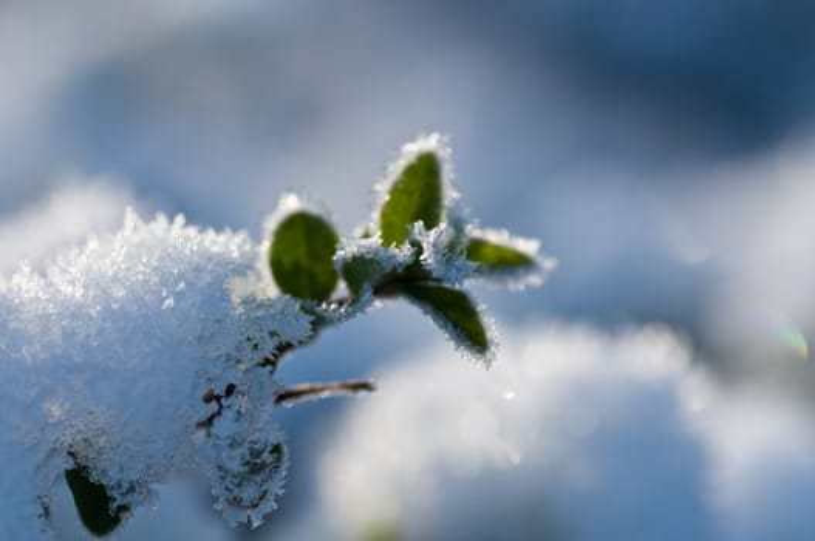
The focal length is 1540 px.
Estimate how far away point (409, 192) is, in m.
0.20
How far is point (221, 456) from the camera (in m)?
0.17
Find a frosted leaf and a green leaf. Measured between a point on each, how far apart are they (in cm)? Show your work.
Frosted leaf: pixel (410, 158), depth ≈ 19.7 cm
Green leaf: pixel (413, 200), depth ≈ 19.5 cm
Offset in the image plane ≈ 0.5 cm
Depth offset = 19.7 - 19.5 = 0.2 cm
Distance = √(offset in the image plane² + depth offset²) = √(0.5² + 0.2²) = 0.5 cm
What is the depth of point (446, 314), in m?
0.19
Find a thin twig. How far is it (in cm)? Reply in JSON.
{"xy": [322, 391], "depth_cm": 19.4}
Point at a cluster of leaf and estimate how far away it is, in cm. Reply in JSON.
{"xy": [399, 255], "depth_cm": 18.3}
